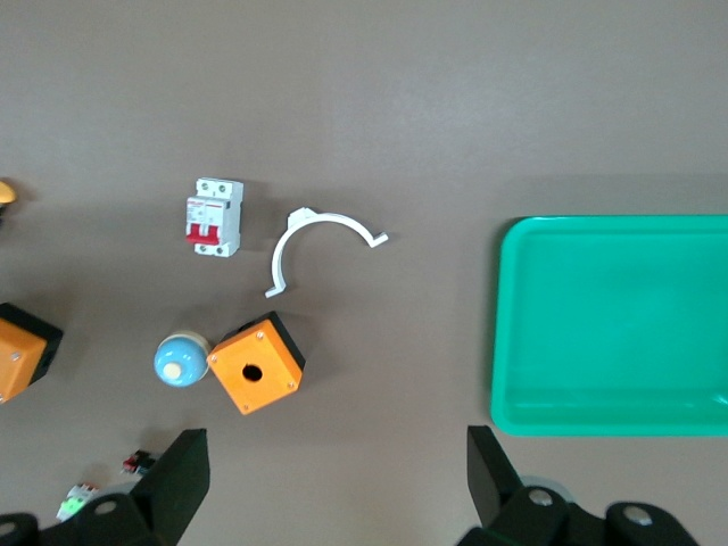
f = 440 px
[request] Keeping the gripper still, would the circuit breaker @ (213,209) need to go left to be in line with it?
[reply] nope
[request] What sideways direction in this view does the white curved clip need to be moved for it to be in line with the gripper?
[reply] right
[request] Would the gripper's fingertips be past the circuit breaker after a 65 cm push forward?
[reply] yep
